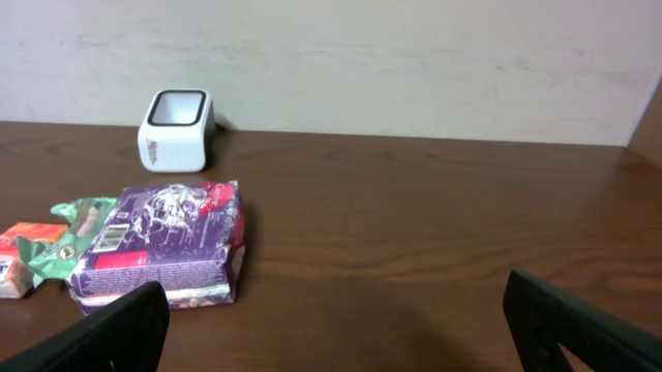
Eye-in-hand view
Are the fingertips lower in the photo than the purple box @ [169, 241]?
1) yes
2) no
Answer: 1) yes
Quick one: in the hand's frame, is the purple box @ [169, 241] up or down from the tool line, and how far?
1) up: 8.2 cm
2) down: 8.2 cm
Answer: 2) down: 8.2 cm
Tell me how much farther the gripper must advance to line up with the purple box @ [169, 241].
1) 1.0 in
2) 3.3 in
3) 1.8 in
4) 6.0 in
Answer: 4) 6.0 in
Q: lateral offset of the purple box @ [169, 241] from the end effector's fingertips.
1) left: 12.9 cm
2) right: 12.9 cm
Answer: 1) left: 12.9 cm
